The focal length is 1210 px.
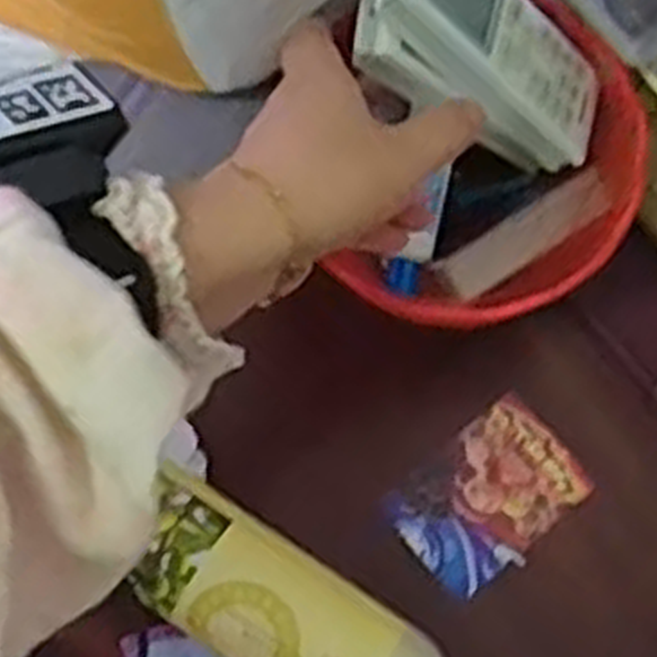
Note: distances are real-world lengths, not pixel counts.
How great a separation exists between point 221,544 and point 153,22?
0.722 ft

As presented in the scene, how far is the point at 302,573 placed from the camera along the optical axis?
523mm

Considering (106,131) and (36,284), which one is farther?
(106,131)

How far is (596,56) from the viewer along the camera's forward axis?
54.4cm

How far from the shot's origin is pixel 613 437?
0.612m

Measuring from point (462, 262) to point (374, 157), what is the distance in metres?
0.120

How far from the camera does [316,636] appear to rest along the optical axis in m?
0.504

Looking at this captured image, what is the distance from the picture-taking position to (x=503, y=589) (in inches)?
22.54

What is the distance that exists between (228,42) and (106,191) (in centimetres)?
15.0

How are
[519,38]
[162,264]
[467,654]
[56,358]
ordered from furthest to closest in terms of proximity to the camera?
[467,654] → [519,38] → [162,264] → [56,358]

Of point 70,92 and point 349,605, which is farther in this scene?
point 349,605

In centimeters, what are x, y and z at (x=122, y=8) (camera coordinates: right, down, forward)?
(-8.4, -13.0, 49.9)

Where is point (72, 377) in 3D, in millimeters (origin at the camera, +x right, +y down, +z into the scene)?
(-65, 13, 307)

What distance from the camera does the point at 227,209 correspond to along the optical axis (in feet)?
1.220

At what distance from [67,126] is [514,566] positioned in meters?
0.323

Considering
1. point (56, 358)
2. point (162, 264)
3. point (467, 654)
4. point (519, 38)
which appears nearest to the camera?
point (56, 358)

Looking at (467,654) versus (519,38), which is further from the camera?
(467,654)

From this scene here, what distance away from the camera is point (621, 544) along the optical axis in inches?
23.55

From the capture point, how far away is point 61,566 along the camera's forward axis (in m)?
0.361

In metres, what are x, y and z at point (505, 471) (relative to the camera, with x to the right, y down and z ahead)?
(0.086, 0.070, 0.586)

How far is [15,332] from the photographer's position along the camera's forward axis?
0.307 metres

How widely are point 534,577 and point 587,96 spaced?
22.6 cm

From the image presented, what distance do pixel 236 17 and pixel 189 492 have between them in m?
0.203
